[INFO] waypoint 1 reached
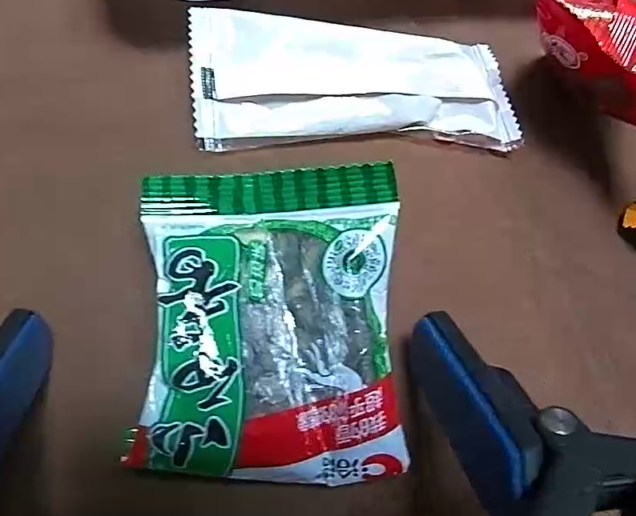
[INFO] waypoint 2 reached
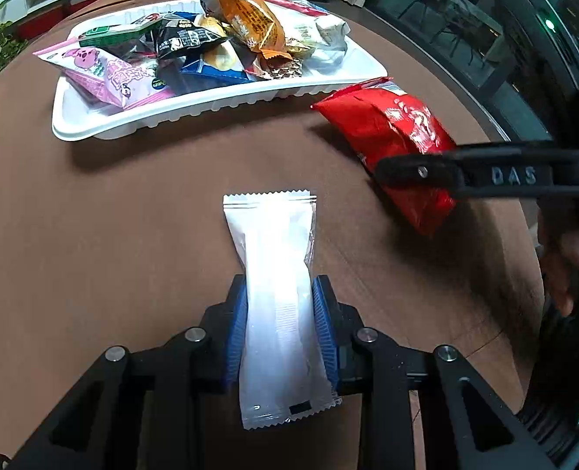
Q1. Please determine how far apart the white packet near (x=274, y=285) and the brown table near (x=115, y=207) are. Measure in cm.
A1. 9.0 cm

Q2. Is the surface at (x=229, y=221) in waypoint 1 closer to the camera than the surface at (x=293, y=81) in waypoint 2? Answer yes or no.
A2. Yes

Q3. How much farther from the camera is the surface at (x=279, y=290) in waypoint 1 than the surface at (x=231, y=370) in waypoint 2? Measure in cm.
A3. 5.2 cm

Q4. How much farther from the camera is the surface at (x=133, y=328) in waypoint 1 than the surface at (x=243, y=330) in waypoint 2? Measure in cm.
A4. 2.7 cm

